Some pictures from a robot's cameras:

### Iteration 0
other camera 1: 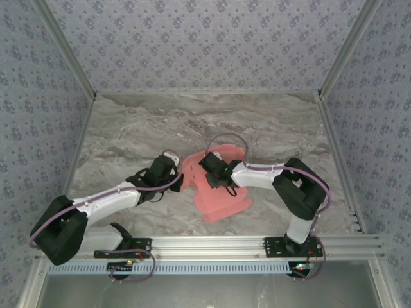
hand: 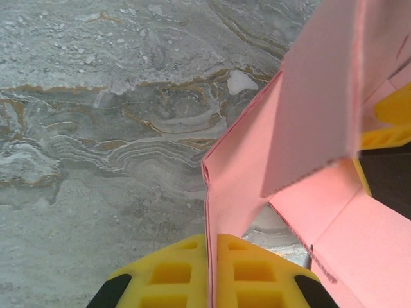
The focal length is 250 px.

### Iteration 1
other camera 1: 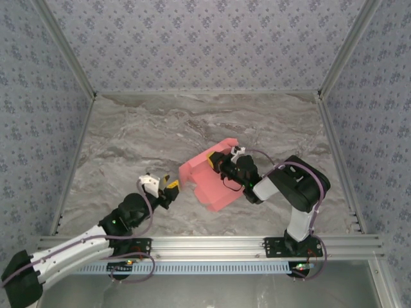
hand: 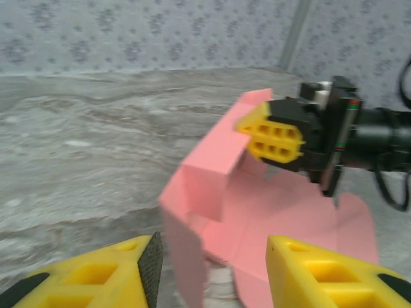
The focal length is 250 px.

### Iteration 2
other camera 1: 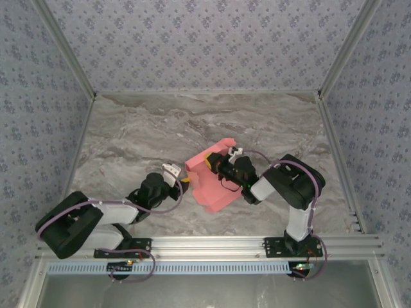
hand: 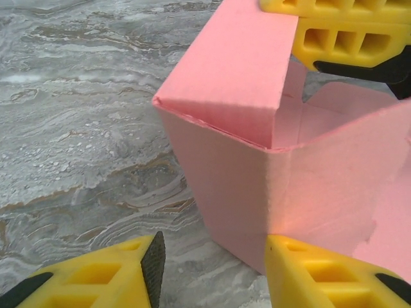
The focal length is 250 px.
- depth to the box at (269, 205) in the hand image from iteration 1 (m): 0.314
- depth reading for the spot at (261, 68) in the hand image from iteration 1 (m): 0.794
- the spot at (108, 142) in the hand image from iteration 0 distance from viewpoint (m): 0.145
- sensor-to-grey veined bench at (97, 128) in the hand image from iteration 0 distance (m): 0.146
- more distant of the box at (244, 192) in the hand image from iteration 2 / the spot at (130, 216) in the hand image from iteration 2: spot at (130, 216) in the hand image from iteration 2
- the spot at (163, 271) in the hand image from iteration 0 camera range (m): 0.070
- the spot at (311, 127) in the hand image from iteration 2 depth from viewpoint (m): 0.211
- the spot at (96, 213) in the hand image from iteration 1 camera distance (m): 0.262
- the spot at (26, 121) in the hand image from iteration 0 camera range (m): 0.138
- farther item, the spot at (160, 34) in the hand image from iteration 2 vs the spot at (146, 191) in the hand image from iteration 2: spot at (160, 34) in the hand image from iteration 2
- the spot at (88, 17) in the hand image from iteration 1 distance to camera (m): 0.515
